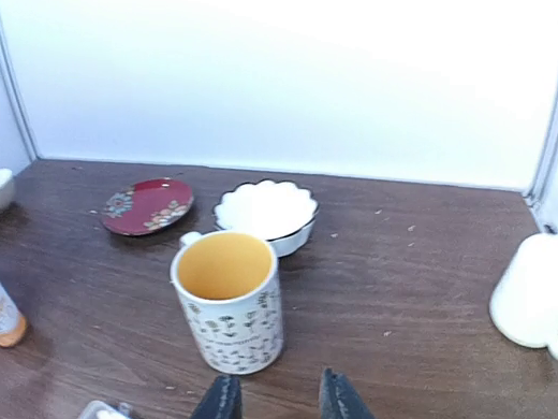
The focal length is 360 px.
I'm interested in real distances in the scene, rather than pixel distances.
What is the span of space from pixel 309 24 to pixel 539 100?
0.41 meters

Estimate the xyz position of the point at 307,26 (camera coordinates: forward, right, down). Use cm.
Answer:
(52.9, 4.6, -29.1)

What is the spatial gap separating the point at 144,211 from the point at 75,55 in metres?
0.40

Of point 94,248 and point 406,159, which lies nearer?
point 94,248

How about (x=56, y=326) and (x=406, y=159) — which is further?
(x=406, y=159)

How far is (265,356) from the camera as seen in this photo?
324mm

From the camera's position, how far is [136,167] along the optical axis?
71.7cm

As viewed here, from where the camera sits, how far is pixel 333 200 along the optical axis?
1.871 feet

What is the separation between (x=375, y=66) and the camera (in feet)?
1.76

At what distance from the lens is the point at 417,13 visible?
474 mm

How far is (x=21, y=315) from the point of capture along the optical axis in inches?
14.69

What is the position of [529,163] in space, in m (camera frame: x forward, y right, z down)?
(0.550, 0.456, -0.078)

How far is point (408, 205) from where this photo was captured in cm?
54.8

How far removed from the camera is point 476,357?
32.0 centimetres

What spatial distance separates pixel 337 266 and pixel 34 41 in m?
0.81

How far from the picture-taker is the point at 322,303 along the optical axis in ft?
1.33

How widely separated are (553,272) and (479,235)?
0.17m

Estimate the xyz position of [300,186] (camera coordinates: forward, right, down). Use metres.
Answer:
(0.611, 0.037, -0.039)

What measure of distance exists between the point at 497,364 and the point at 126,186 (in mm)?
655

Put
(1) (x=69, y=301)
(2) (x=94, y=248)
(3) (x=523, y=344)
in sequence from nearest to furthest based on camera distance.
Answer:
1. (3) (x=523, y=344)
2. (1) (x=69, y=301)
3. (2) (x=94, y=248)

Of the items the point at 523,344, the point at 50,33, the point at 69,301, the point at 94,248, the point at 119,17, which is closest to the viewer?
the point at 523,344

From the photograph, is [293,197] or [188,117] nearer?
[293,197]

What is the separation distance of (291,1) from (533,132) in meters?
0.47
